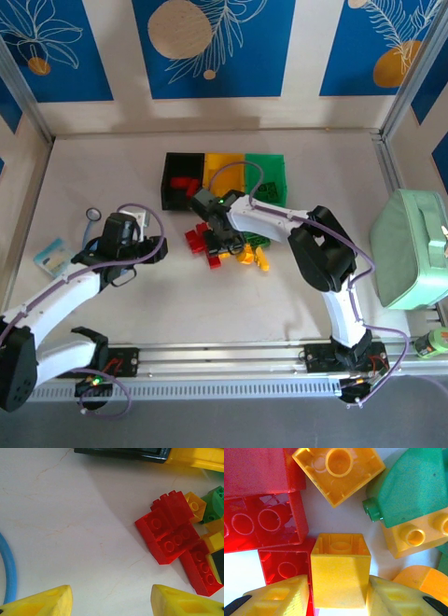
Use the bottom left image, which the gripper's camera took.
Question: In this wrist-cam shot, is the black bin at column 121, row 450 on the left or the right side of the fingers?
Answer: right

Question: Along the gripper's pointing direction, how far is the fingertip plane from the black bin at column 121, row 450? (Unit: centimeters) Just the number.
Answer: 13.5

